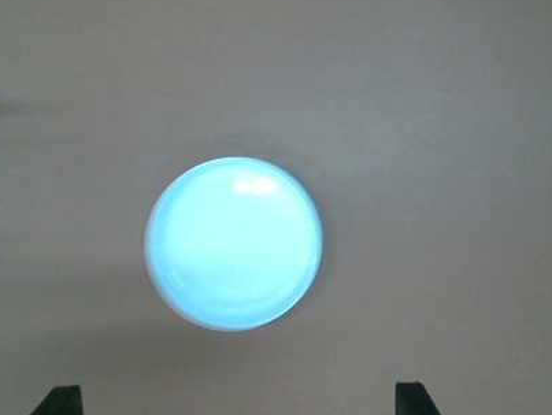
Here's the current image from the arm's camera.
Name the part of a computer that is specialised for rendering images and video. The graphics processing unit (GPU)
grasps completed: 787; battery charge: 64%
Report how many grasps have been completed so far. 787 grasps have been completed so far.
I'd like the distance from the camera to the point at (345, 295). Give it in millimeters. 588 mm
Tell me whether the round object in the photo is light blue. Yes, the round object is light blue.
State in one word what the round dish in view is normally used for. Eating
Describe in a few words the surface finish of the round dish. Smooth and shiny, no pattern
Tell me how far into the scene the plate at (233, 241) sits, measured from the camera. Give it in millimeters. 583 mm
